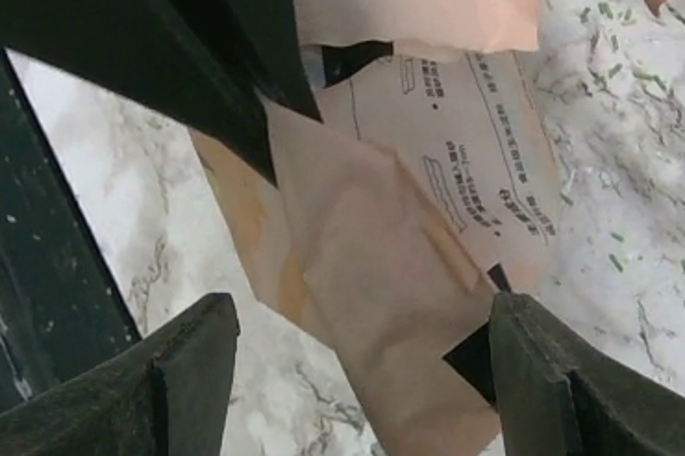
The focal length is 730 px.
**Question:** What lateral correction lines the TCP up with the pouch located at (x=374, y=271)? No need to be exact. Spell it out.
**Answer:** right: three millimetres

